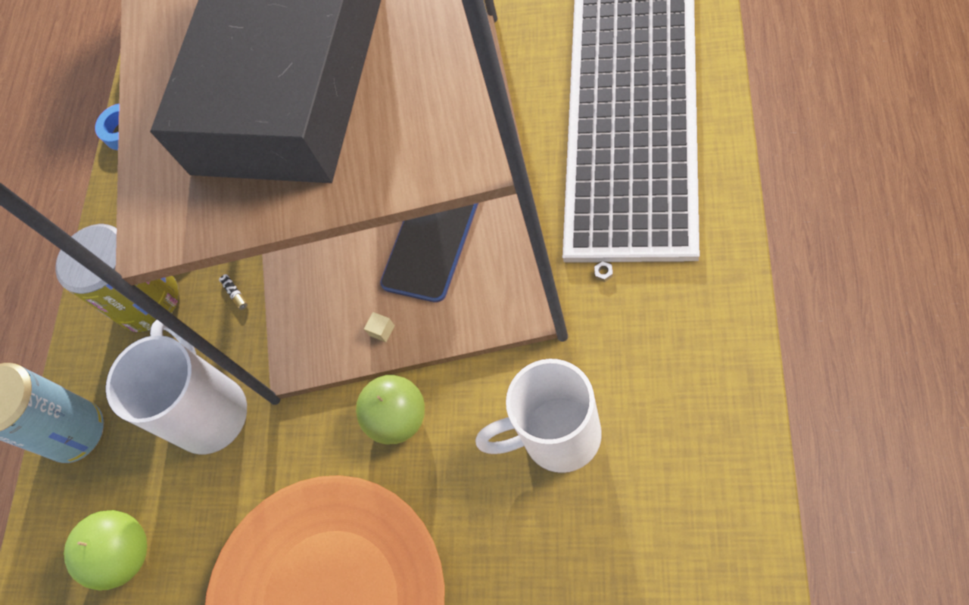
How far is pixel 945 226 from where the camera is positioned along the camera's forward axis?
1.79 meters

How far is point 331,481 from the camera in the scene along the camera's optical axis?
794 millimetres

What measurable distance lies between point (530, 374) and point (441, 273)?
0.591 ft

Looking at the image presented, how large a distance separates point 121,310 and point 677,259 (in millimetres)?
551

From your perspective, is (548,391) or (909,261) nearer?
(548,391)

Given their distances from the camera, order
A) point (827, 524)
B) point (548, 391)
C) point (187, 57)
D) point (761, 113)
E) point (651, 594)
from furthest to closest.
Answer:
point (761, 113) > point (827, 524) > point (548, 391) > point (651, 594) > point (187, 57)

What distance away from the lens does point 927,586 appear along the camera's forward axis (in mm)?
1530

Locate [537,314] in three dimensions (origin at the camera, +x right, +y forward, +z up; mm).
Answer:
(51, 835, -12)

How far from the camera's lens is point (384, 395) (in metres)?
0.78

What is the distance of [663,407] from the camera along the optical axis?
2.589 ft

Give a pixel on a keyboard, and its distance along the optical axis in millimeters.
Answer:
[632,133], 894 millimeters

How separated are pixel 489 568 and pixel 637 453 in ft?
0.54

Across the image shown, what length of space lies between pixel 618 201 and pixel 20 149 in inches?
80.32

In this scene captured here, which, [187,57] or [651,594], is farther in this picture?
[651,594]

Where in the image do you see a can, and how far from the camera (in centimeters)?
[46,417], 79.8 centimeters

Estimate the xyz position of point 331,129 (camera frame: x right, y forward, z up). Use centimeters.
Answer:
(-10.5, 59.7, 11.9)

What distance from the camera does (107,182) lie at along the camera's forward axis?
1.01 metres

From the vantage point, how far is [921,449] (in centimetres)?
162.3

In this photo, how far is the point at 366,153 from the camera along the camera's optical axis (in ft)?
2.00
